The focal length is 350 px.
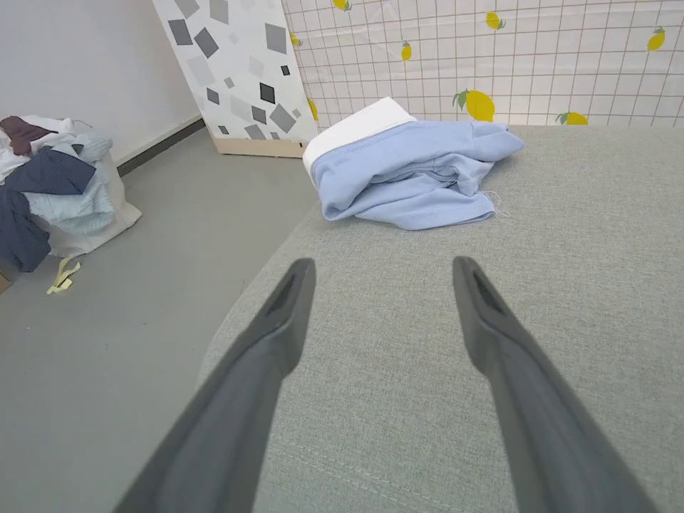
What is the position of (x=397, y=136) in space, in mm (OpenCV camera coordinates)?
(59, -130, 365)

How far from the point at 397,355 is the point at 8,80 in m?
1.728

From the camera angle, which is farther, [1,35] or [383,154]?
[1,35]

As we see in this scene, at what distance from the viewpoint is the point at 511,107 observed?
2.995 ft

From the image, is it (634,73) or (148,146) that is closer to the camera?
(634,73)

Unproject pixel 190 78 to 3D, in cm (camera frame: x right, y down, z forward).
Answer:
(-58.4, -69.0, 135.0)

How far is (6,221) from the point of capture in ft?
3.402

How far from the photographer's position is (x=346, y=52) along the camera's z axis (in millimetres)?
1015

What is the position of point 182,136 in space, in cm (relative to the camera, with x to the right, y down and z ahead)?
(-84.4, -63.9, 187.0)

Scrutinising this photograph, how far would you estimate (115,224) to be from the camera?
1259 mm

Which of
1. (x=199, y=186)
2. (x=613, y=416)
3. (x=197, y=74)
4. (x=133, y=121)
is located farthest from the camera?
(x=133, y=121)

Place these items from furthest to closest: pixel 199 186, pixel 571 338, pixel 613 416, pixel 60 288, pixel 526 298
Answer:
pixel 199 186 > pixel 60 288 > pixel 526 298 > pixel 571 338 > pixel 613 416

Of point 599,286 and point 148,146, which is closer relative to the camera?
point 599,286

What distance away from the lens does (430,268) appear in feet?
1.030

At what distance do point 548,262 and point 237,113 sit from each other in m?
1.361

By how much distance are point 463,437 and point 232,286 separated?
830 mm

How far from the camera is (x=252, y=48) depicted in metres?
1.143

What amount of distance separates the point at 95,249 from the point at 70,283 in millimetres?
165

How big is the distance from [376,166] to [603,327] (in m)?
0.242

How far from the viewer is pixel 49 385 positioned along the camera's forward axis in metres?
0.856

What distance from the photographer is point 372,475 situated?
0.728ft

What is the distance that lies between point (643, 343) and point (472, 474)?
14.6 centimetres

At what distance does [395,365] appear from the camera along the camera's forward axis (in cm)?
26.3
